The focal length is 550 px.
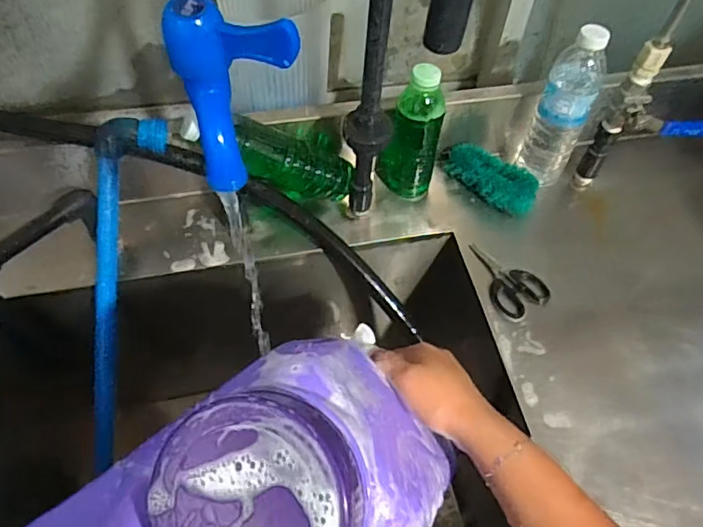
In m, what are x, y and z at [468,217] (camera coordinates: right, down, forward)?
(0.150, -0.059, 0.701)

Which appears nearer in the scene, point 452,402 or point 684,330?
point 452,402

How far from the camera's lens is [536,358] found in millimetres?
591

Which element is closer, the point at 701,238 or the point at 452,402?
the point at 452,402

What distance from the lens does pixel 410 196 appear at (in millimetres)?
723

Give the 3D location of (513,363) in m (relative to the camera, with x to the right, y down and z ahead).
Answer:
(0.175, 0.108, 0.589)

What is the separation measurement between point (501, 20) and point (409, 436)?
558mm

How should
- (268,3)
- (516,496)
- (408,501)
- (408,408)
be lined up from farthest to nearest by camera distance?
(268,3)
(408,408)
(516,496)
(408,501)

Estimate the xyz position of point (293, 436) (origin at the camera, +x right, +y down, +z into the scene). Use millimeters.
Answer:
(-31, 93, 296)

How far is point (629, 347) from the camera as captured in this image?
61.0 centimetres

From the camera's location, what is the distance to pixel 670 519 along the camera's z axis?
20.38 inches

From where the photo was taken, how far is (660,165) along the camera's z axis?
0.783 meters

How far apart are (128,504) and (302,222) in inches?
14.12

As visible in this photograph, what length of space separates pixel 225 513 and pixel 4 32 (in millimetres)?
617

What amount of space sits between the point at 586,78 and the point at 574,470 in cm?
41.8

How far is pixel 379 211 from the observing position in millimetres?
737

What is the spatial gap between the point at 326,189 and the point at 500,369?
29.0 centimetres

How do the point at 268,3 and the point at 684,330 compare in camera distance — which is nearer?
the point at 684,330

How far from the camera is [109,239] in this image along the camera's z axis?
1.958 ft

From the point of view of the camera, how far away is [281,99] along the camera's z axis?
652 mm

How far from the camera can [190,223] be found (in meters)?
0.678

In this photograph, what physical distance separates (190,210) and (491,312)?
15.18 inches

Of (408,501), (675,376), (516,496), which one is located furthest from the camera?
(675,376)
